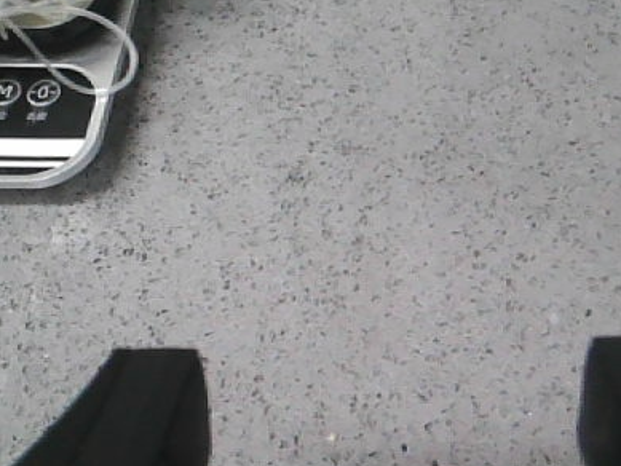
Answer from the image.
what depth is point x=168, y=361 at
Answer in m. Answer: 0.105
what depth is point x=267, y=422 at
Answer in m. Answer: 0.250
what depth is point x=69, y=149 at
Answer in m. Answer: 0.282
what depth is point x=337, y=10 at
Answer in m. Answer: 0.334
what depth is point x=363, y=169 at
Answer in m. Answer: 0.292
